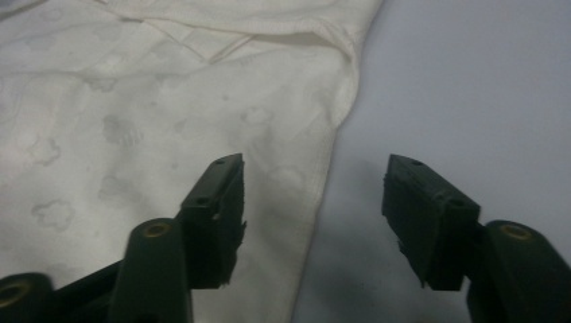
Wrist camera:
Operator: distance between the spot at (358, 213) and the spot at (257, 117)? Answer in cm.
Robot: ~6.7 centimeters
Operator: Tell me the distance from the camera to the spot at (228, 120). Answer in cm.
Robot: ~14.8 centimeters
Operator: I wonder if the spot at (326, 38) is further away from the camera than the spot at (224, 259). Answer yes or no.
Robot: yes
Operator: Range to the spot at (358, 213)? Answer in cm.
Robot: ~12.0 centimeters
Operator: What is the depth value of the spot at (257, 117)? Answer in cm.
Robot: ~14.7 centimeters
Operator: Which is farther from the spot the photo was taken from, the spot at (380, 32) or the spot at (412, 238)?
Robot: the spot at (380, 32)
